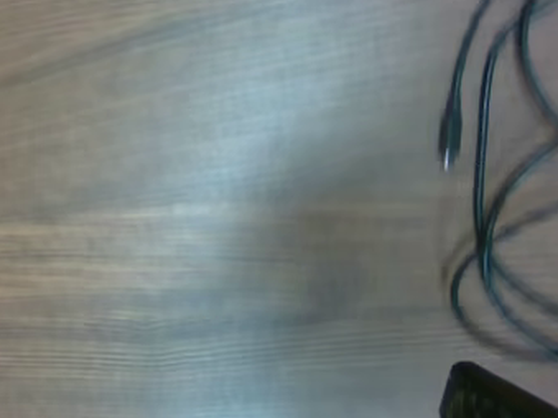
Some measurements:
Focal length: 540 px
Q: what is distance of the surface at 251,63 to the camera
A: 32.7 centimeters
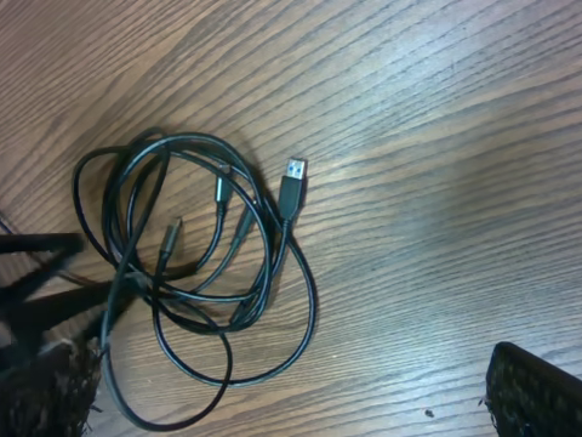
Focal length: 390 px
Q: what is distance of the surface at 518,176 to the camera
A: 22.4 centimeters
